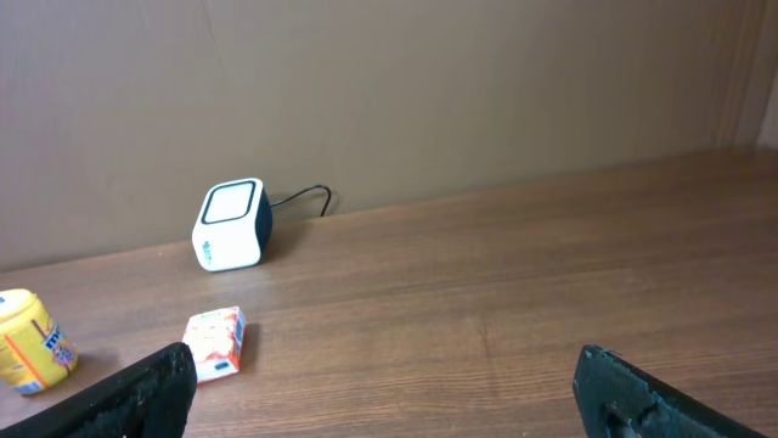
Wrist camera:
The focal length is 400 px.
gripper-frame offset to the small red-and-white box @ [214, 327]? left 16.7 cm / down 18.3 cm / forward 22.8 cm
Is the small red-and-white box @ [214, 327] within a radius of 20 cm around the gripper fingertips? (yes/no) no
